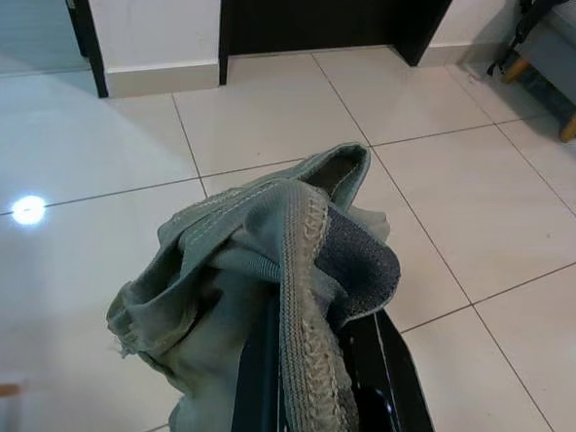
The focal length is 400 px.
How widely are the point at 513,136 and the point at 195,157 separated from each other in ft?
3.506

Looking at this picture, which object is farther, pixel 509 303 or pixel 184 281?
pixel 509 303

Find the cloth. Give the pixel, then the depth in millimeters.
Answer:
(270,274), 88 millimeters

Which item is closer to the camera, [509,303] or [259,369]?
[259,369]

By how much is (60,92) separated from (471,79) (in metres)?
1.389

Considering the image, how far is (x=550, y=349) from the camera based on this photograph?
922 mm

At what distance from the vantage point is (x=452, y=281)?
3.185 ft

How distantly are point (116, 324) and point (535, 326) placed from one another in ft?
3.481

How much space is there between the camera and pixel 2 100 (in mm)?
1014

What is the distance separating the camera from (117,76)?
1033 mm

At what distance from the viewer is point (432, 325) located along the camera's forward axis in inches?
35.08

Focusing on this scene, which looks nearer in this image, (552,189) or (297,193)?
(297,193)

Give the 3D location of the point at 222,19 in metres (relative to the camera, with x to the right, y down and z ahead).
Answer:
(-0.171, -0.510, 1.013)

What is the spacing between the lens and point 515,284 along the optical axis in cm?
100.2

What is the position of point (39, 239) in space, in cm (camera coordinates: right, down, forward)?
(-53.7, 5.1, 84.6)

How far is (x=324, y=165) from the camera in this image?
0.113 m

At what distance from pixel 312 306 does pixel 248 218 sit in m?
0.035

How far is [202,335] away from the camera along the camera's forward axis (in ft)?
0.402
